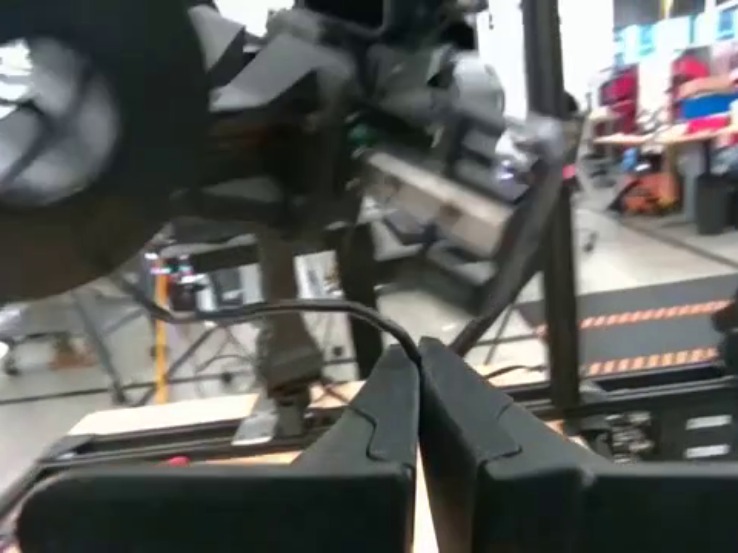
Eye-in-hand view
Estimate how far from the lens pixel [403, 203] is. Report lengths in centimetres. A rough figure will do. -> 14 cm
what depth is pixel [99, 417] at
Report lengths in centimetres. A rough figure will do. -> 87 cm
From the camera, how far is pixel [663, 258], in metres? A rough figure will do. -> 3.53 m
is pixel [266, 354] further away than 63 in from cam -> No
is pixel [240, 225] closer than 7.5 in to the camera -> Yes
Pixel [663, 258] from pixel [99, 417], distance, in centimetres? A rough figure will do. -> 372 cm
